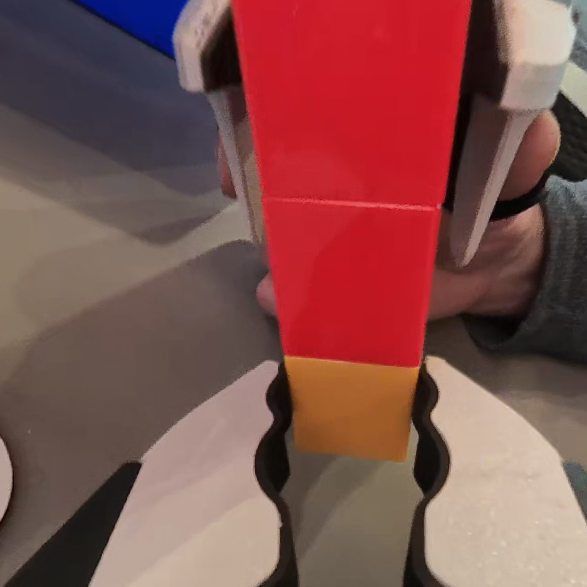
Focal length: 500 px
Comparing the spot at column 332, row 561 with the spot at column 416, row 108, the object at greater depth is the spot at column 332, row 561.
Comparing the spot at column 121, row 207 with the spot at column 503, row 490, the object at greater depth is the spot at column 121, row 207.
Comparing the spot at column 495, row 52 with the spot at column 66, row 582, the object at greater depth is the spot at column 495, row 52.
The distance between the lens and the spot at column 508, row 57 is 86 millimetres.
A string stretched from the spot at column 503, row 490 to the spot at column 416, row 108 would measure 62 millimetres.
In the real scene, the spot at column 332, row 561 and the spot at column 121, row 207 are separated by 172 millimetres, point to point.
